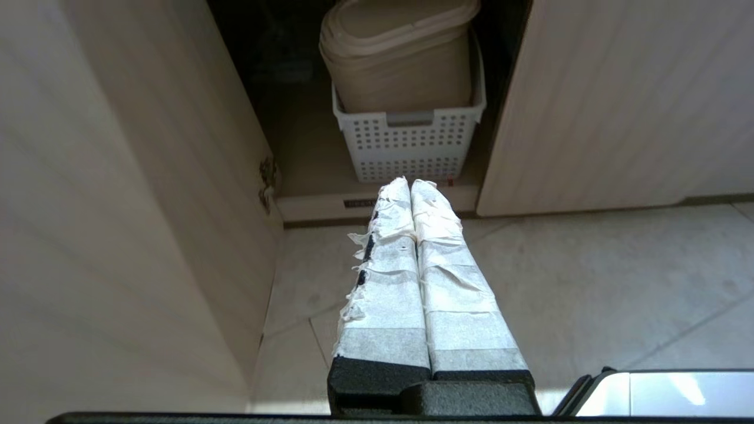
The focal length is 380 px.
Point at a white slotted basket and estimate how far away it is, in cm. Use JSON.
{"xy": [412, 144], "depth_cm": 69.5}
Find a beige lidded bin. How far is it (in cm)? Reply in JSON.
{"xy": [397, 53], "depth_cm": 56.9}
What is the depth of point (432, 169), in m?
0.765
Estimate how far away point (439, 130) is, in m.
0.665
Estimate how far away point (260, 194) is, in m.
0.670
